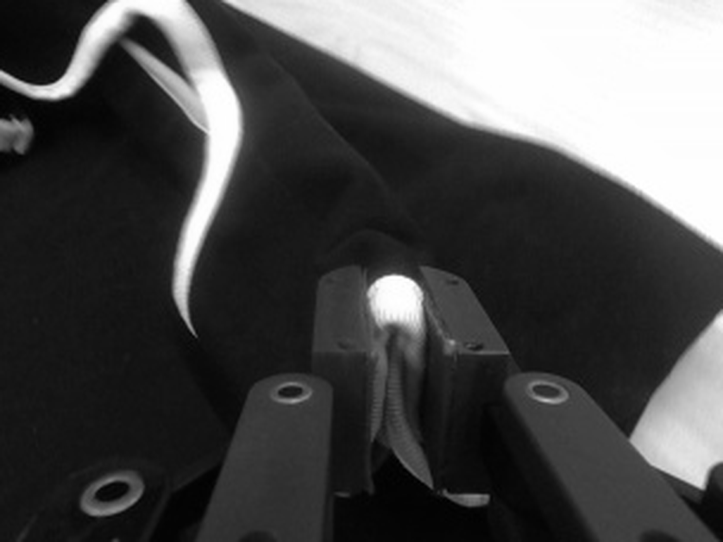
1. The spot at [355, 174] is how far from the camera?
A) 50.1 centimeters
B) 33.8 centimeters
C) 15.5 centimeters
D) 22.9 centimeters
C
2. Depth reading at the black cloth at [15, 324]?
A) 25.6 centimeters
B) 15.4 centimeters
B
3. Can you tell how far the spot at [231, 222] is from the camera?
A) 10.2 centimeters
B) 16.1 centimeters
B
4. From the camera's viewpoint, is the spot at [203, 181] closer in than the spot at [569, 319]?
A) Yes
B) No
B
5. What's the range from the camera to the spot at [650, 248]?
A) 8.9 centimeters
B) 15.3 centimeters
B
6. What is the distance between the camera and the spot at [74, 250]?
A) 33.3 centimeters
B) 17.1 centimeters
B
